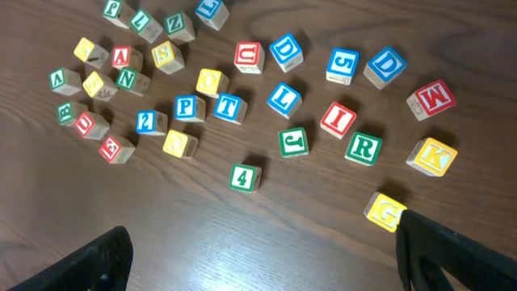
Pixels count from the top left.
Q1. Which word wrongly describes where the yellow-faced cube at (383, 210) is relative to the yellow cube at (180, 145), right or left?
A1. Left

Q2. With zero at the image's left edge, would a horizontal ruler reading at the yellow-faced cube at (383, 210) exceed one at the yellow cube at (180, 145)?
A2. Yes

